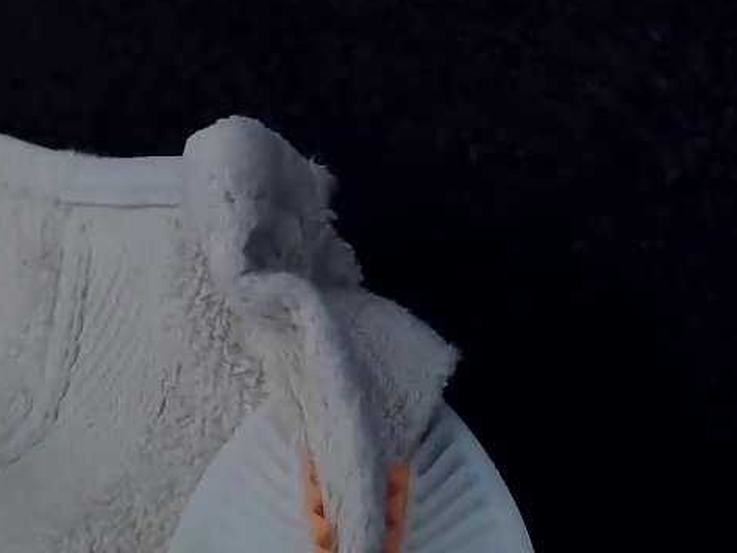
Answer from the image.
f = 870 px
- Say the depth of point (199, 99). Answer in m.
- Estimated at 0.163 metres.
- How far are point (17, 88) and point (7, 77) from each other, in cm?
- approx 0.6 centimetres
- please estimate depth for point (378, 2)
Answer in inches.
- 5.9 inches, roughly.
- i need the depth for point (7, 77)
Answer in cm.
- About 18.7 centimetres from the camera.
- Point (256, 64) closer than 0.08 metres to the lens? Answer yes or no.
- no
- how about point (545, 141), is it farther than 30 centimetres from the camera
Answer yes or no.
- no
